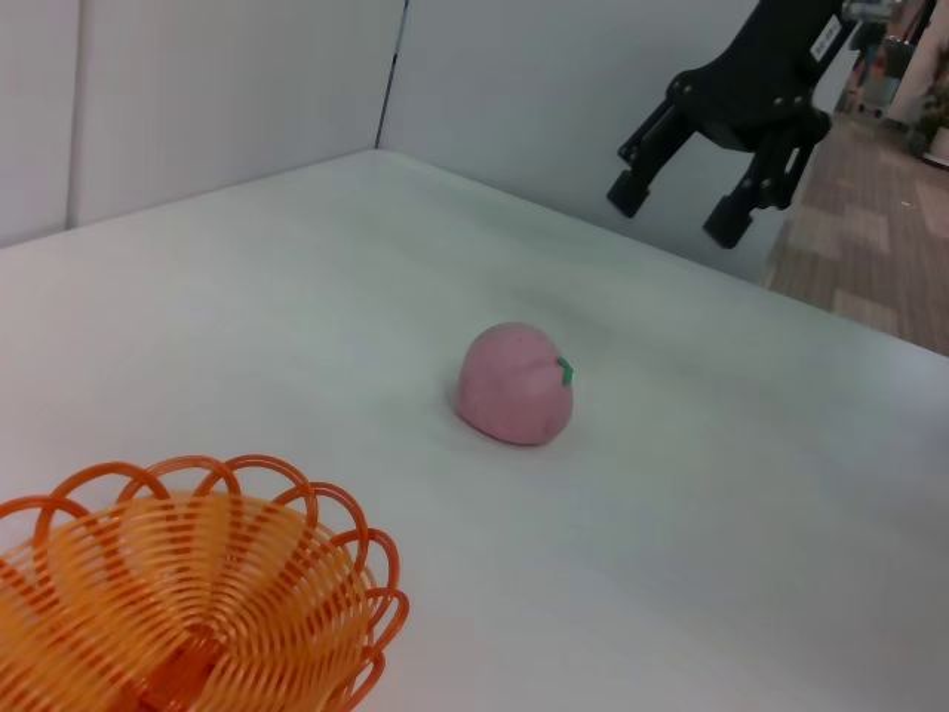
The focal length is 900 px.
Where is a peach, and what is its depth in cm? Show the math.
Location: (515, 386)
Opposite edges: (499, 441), (536, 330)
Apparent span = √((536 − 499)² + (441 − 330)²) = 117 px
True span ≈ 5.8 cm
Distance = focal length × true span ÷ apparent span = 900 × 5.8 ÷ 117 = 44.6 cm
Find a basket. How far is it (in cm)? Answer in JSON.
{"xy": [194, 595], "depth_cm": 29.6}
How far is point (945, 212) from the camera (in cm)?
394.2
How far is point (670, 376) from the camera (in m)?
0.57
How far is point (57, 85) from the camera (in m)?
0.49
